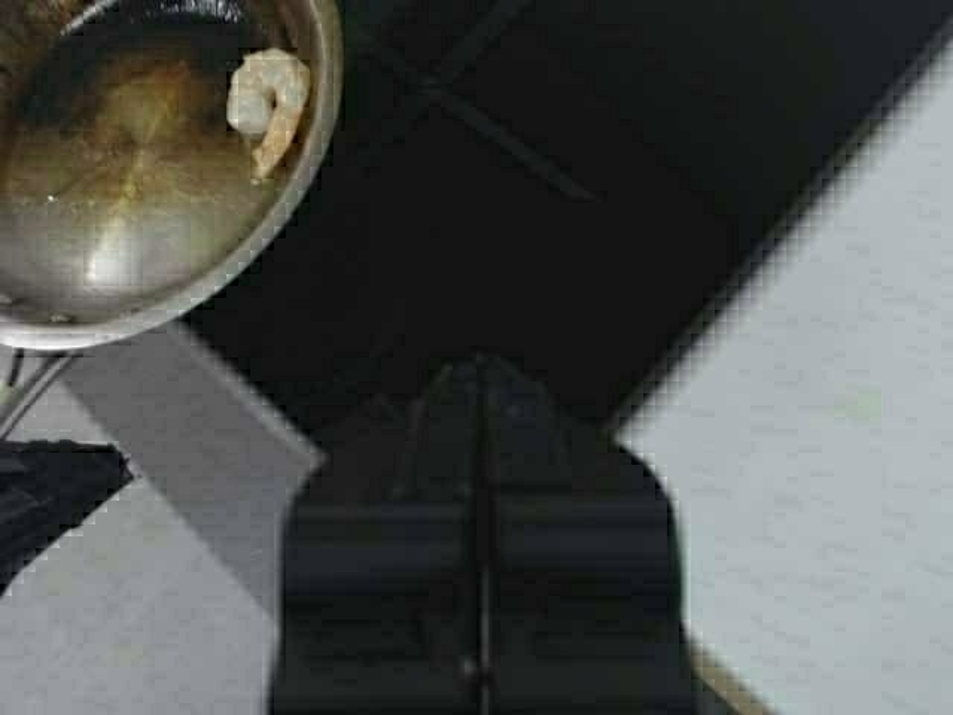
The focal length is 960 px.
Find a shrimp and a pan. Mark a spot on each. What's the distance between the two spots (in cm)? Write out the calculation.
Shrimp: pixel (267, 105), depth ≈ 38.9 cm
Pan: pixel (148, 163), depth ≈ 39.7 cm
Difference across the image ≈ 5.6 cm
Depth difference = 39.7 - 38.9 = 0.8 cm
Distance = √(difference across the image² + depth difference²) = √(5.6² + 0.8²) = 5.7 cm
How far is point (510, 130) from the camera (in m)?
0.462
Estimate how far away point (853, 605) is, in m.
0.374
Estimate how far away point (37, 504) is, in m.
0.324
